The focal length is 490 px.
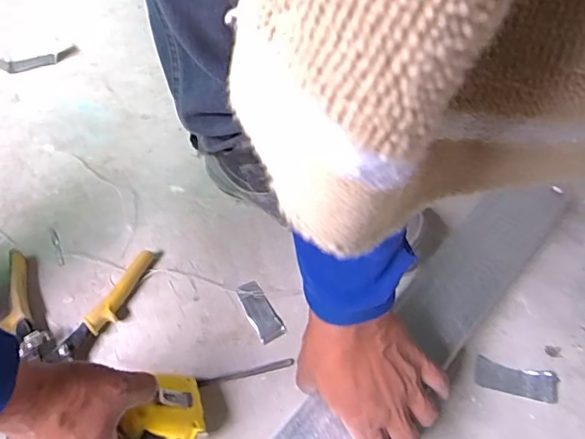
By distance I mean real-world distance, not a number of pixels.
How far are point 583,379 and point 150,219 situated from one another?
0.501 m

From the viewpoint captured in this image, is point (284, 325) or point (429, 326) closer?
point (429, 326)

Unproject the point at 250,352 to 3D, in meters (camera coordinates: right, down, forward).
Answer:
(-0.044, 0.137, 0.509)

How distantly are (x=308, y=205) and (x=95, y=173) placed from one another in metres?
0.643

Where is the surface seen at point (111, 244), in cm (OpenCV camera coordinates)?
(-21.4, 3.0, 58.4)

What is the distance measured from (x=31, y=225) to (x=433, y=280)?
1.577 feet

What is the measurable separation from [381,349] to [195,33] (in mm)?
292

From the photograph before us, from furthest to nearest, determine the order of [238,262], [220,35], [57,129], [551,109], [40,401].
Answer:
1. [57,129]
2. [238,262]
3. [220,35]
4. [40,401]
5. [551,109]

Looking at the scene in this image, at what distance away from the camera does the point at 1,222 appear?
0.615 m

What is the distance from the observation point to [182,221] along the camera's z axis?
0.606 m

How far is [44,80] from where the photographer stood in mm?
772

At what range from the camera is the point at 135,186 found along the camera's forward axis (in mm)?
639

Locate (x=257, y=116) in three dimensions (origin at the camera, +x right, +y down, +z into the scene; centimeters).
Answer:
(-0.5, -1.5, 7.4)

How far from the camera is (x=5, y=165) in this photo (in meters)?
0.672

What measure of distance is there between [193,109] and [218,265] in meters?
0.185

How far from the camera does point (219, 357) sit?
0.505 meters

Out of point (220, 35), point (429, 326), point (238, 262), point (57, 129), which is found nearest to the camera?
point (220, 35)

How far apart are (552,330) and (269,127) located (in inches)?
21.23

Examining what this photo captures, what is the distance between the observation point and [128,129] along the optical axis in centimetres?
69.9

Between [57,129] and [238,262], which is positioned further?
[57,129]

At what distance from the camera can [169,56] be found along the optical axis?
1.542 feet

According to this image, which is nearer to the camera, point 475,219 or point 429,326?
point 429,326

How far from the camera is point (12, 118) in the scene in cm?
72.9
